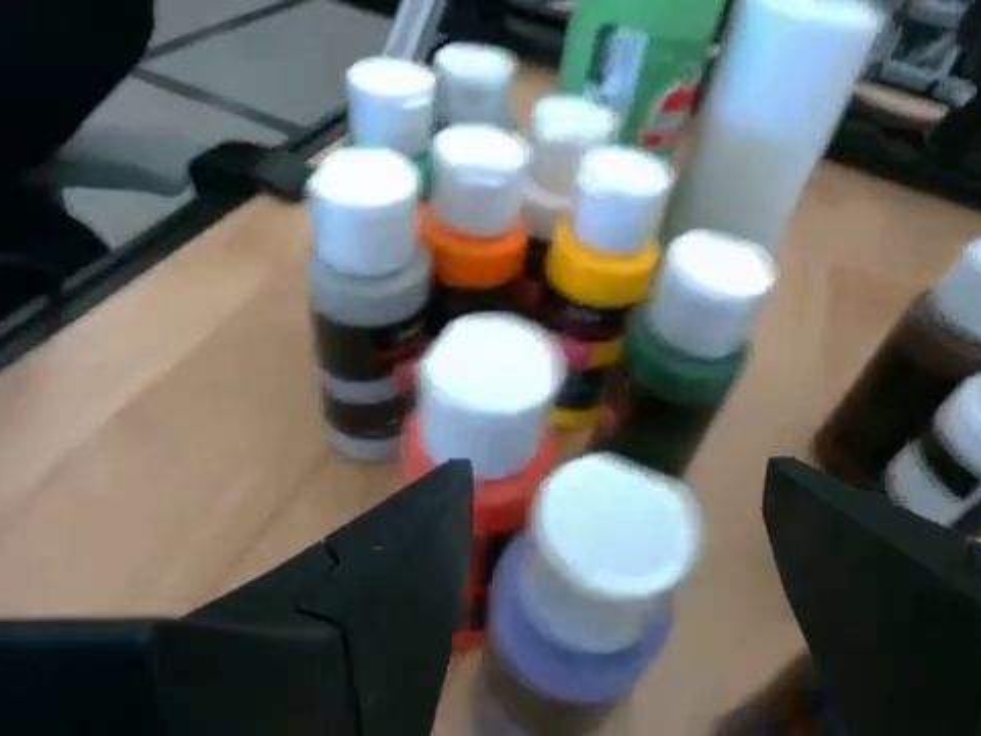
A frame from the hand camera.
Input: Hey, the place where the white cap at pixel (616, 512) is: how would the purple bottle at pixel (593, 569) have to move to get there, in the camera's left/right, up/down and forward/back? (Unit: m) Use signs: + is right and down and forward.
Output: [+0.004, -0.008, +0.005]
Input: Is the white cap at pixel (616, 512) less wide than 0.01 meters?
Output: Nope
